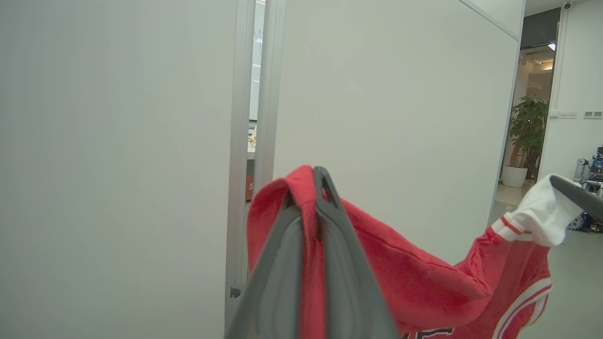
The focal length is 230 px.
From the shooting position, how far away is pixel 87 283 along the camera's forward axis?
13.44 inches

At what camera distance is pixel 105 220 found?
34.3 centimetres

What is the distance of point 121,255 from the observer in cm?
35.9

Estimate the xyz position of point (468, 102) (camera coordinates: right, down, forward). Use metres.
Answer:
(0.545, -0.197, 0.742)

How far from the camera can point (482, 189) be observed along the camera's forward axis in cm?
84.2

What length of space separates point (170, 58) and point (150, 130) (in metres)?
0.119

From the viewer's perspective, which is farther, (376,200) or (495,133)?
(495,133)

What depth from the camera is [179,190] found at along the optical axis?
38.6 centimetres

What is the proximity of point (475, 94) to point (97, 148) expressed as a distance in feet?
3.282

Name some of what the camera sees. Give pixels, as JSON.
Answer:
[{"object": "white sleeve", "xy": [537, 217]}, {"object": "garment", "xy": [414, 282]}]

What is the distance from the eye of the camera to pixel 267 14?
1.393 ft

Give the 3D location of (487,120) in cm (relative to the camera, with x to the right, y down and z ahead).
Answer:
(65.8, -15.2, 80.2)

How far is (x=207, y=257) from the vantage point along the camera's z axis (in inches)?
16.56

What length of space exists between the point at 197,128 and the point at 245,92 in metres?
0.107

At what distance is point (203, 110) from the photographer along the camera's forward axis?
0.391 m

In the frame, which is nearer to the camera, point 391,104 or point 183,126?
point 183,126

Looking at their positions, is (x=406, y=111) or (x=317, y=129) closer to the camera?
(x=317, y=129)

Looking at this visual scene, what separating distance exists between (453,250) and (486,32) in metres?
0.760
